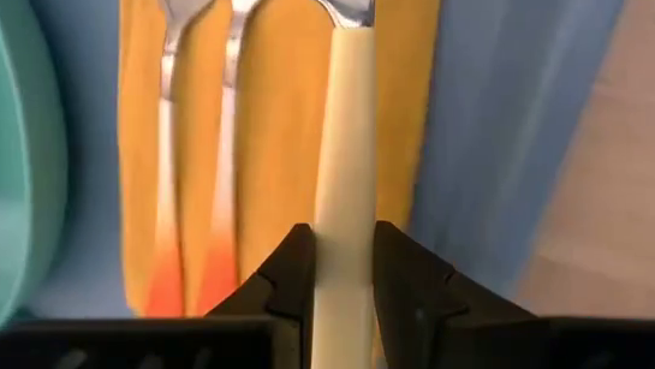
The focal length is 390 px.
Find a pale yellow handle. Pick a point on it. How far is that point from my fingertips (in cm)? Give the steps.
Where the fingertips would meet: pixel (338, 237), depth: about 10.9 cm
Pale yellow handle: pixel (345, 194), depth: about 9.7 cm
Ahead = object depth - fingertip depth = 9.7 - 10.9 = -1.2 cm
Right of the fingertips: about 0.0 cm
Down from the fingertips: about -1.3 cm
Distance = sqrt(ahead^2 + right^2 + down^2) = sqrt((-1.2)^2 + 0.0^2 + (-1.3)^2) = 1.8 cm
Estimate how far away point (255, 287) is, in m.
0.067
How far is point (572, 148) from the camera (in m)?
0.097
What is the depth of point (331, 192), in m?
0.097
